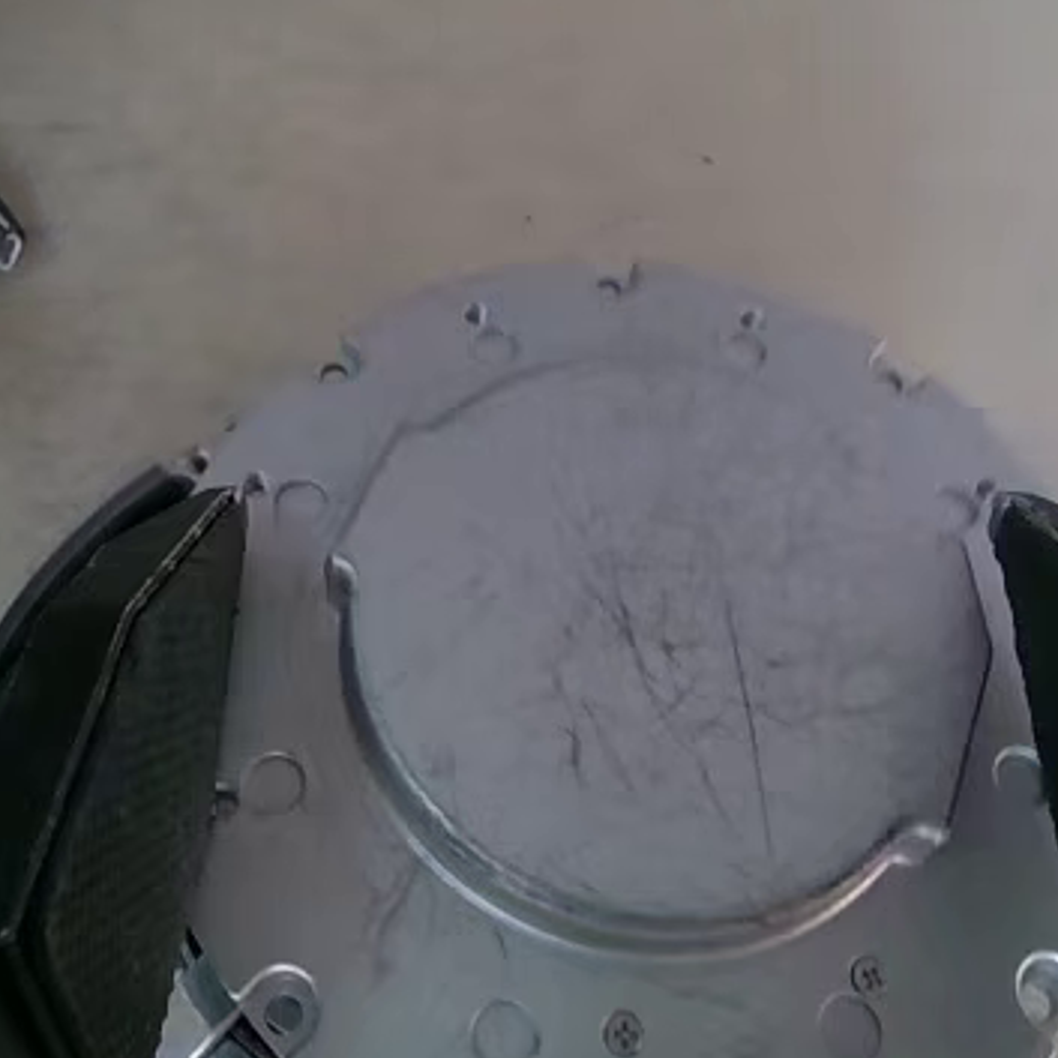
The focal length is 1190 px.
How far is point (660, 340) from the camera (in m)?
0.12
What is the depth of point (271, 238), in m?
0.18
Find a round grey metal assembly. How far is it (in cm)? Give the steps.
Position in the image: (633, 762)
Opposite edges: (232, 672), (1014, 672)
Span in the image = 1014 - 232 = 782 px
Physical span ≈ 6.5 cm
Depth = focal length · physical span / span in the image = 1190 · 6.5 / 782 = 9.9 cm
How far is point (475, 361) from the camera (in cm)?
11.6
